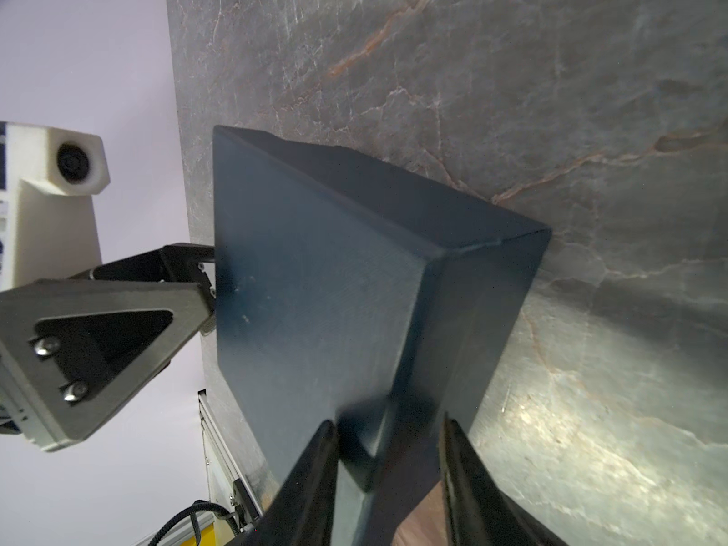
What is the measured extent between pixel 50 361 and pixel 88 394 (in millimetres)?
19

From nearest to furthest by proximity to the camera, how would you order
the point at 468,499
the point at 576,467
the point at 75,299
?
1. the point at 468,499
2. the point at 576,467
3. the point at 75,299

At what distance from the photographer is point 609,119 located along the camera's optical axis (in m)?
0.089

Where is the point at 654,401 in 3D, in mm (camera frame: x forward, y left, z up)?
(92, -94, -39)

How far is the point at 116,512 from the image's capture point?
656 millimetres

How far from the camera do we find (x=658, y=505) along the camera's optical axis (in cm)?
9.6

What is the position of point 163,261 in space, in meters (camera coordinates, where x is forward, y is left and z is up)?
(0.229, 0.141, 0.008)

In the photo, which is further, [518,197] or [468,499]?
[518,197]

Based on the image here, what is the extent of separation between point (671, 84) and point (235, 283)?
172 millimetres

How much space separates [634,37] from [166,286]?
19.2 cm

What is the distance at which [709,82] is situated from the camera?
0.072 m

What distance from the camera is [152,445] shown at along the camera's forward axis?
659 millimetres

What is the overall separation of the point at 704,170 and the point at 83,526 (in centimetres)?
94.3

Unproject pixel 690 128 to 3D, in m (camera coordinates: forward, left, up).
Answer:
(0.076, -0.090, 0.038)

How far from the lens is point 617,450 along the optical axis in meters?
0.102

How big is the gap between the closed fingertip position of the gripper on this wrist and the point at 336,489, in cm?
2.4

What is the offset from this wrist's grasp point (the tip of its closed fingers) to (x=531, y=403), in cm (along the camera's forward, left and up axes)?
(2.8, -6.3, -0.4)

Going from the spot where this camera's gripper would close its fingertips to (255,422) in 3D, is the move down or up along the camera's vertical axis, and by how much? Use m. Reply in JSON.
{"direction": "down", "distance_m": 0.020}

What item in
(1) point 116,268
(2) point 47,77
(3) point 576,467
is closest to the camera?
(3) point 576,467

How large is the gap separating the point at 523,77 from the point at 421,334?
9.9 centimetres

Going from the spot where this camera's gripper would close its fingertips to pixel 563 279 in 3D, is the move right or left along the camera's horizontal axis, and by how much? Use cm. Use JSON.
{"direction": "right", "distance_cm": 6.7}

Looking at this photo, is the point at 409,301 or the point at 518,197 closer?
the point at 409,301

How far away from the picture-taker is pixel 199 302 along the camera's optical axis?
145mm

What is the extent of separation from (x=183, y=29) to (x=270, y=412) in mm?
471

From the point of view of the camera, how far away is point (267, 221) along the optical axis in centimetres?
11.7

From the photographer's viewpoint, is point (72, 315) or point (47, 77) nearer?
point (72, 315)

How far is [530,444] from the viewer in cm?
12.7
